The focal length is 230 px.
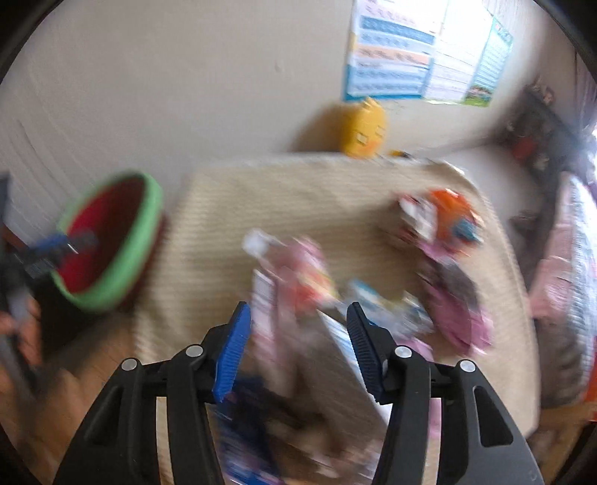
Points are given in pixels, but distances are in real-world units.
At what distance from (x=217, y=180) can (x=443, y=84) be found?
0.948 metres

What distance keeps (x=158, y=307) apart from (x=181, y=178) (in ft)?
1.376

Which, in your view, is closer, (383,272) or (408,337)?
(408,337)

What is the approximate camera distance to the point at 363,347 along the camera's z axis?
0.086 metres

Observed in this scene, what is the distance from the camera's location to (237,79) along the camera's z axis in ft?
1.234

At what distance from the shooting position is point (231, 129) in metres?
0.484

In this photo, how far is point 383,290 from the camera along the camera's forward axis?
0.807 feet

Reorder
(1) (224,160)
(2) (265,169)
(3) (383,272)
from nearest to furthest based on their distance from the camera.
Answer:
(3) (383,272) → (2) (265,169) → (1) (224,160)

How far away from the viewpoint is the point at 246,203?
0.298 meters

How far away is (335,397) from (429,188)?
0.336m

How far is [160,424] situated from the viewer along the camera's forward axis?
0.516 feet

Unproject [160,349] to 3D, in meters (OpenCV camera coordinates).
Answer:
(-0.153, 0.108, 0.203)

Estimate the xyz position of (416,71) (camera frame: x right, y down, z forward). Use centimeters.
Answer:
(39.6, -60.9, 51.8)

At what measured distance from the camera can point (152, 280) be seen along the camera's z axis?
0.240 metres

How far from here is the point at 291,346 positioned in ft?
0.585

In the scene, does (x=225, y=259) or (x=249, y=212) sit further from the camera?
(x=249, y=212)

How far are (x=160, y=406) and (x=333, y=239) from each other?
0.280m

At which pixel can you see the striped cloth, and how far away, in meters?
(299, 194), 0.307 meters
